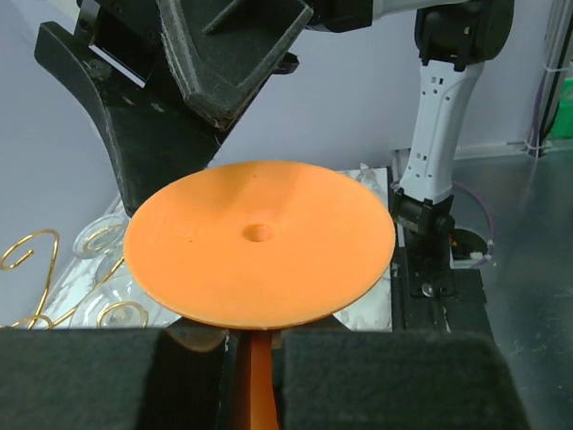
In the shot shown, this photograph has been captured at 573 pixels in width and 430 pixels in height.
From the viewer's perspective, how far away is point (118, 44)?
0.613 ft

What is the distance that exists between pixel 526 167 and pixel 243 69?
817 mm

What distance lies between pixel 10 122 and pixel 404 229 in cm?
80.1

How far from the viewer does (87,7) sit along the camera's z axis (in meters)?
0.18

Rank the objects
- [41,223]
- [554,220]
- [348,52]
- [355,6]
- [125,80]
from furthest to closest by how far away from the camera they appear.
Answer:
[41,223] > [348,52] > [554,220] > [355,6] > [125,80]

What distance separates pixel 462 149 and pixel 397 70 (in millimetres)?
245

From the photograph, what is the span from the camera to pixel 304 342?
3.3cm

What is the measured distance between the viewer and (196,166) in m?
0.17

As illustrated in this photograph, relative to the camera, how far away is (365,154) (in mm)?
898

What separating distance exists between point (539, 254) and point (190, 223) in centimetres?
67.4

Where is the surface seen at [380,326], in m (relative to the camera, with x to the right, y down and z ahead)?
(0.149, 0.176, 0.581)

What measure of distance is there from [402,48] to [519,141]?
34.5 cm

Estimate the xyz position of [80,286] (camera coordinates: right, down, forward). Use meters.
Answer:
(-0.447, 0.155, 0.792)

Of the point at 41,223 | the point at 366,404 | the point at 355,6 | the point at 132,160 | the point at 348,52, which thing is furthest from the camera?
the point at 41,223

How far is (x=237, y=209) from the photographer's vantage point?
114mm

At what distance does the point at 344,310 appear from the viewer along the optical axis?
2.022 ft

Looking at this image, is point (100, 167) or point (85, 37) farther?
point (100, 167)

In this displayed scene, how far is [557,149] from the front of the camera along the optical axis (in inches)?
30.47

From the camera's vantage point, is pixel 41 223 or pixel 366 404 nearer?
pixel 366 404

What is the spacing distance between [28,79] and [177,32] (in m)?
0.88

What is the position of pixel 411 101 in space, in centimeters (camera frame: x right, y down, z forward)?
(27.0, -24.5, 79.4)

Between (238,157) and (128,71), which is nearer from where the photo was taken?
(128,71)

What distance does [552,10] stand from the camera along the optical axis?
63.7 cm
